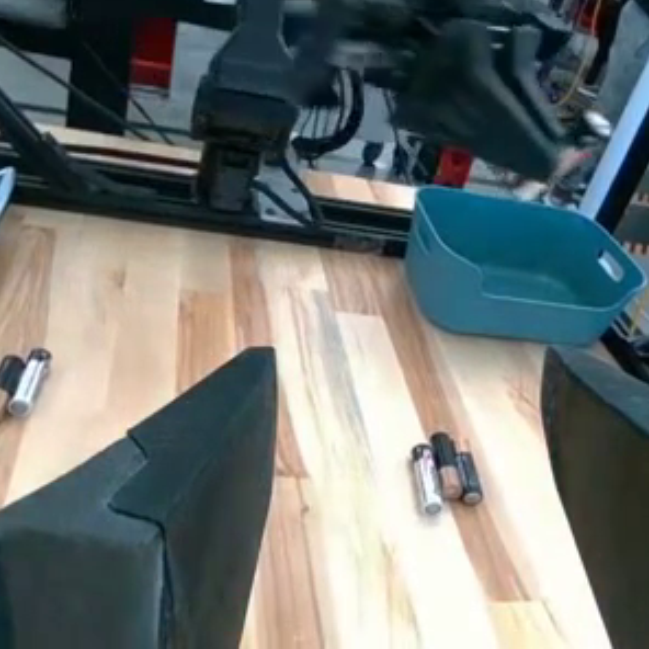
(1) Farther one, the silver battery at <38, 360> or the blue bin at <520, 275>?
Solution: the blue bin
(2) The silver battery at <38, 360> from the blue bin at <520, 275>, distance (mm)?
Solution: 481 millimeters
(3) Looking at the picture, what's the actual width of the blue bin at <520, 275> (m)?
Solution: 0.209 meters
